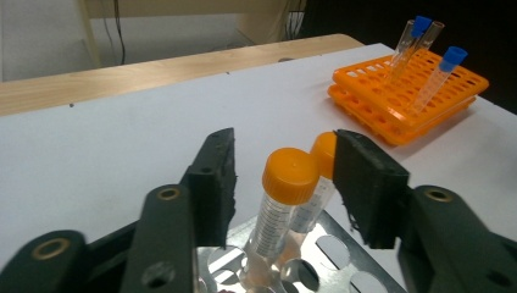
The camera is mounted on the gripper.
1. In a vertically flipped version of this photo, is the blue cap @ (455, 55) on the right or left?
Right
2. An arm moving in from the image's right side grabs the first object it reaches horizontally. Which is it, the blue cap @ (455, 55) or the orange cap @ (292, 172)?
The blue cap
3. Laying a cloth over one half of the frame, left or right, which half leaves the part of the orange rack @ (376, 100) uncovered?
Left
